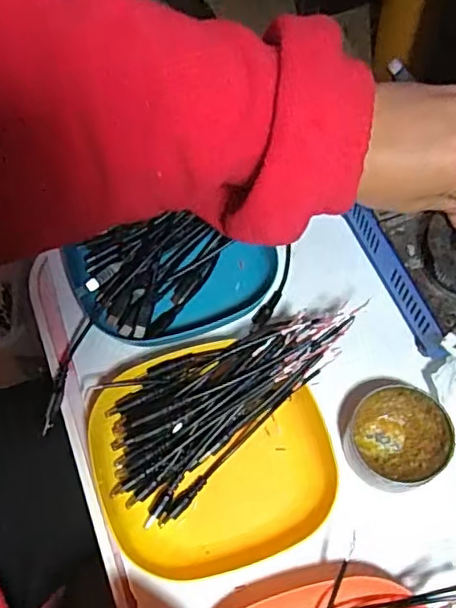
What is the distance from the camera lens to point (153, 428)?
357mm

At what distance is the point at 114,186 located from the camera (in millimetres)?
329

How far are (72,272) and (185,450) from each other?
16.0 centimetres

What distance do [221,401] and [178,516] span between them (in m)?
0.076

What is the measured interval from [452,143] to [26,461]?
42.0cm

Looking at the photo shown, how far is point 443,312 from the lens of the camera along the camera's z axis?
38.3 cm

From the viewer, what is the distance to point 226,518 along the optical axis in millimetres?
359

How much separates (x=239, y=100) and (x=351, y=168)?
6.6 centimetres

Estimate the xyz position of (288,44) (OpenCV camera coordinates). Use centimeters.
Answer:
(3.0, -12.5, 32.0)

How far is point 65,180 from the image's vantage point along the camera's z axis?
12.72 inches

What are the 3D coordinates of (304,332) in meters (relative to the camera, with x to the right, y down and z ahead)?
(0.048, 0.021, 0.376)

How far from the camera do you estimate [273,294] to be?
43.4cm

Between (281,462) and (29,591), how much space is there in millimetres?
280

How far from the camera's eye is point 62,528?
0.517 meters

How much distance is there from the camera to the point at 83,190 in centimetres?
32.9

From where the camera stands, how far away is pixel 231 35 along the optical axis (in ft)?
1.048

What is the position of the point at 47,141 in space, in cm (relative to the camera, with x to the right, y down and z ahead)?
(-8.8, -7.6, 31.0)

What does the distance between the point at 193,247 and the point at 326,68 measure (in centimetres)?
16.6
